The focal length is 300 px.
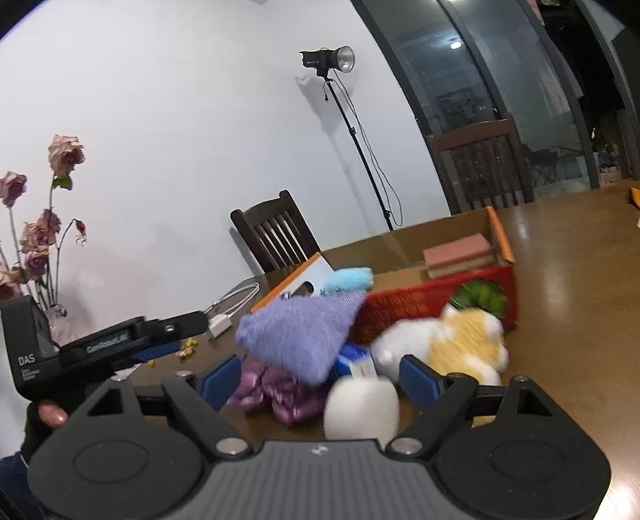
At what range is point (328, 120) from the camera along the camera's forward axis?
178.5 centimetres

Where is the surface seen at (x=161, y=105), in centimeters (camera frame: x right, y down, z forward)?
(-55.5, -64.1, 78.0)

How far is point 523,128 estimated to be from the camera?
1412 mm

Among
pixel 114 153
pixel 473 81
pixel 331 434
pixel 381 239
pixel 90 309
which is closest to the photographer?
pixel 331 434

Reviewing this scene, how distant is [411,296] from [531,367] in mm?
133

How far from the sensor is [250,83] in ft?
4.023

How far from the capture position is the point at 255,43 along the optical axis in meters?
1.312

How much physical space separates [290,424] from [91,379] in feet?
0.607

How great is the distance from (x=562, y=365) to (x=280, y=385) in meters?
0.257

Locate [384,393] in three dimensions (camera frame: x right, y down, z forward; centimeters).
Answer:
(4.3, 7.2, 19.4)

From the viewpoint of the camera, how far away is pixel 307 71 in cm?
164.3

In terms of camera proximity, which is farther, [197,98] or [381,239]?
[197,98]

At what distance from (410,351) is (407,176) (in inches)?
71.91

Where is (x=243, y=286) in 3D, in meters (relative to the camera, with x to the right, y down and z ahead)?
(-0.245, -0.010, 0.922)

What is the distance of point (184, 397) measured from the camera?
0.076m

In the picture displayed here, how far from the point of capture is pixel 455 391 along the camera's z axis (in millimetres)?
82

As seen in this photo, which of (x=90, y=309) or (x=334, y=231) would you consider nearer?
(x=90, y=309)

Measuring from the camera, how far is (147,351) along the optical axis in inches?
7.70

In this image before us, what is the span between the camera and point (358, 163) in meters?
1.871

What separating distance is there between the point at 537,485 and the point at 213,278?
95.3cm

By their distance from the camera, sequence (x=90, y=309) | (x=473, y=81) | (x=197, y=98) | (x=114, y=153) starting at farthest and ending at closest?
1. (x=473, y=81)
2. (x=197, y=98)
3. (x=114, y=153)
4. (x=90, y=309)

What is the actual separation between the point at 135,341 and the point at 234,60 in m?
1.573
